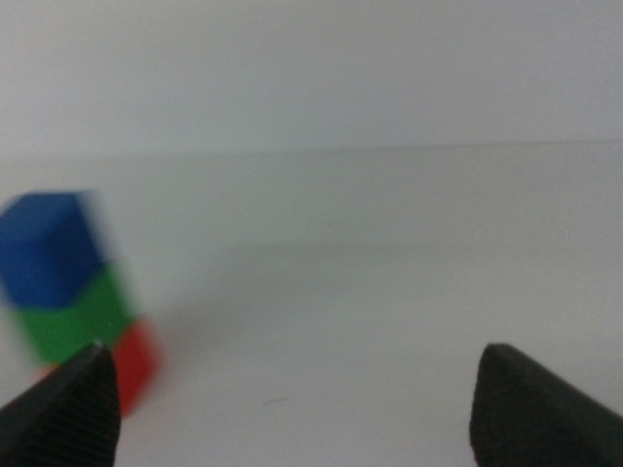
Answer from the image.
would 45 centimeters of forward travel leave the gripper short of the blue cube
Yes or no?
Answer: no
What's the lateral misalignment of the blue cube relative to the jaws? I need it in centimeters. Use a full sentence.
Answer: The side offset from the fingertips to the blue cube works out to 13.0 centimeters to the left.
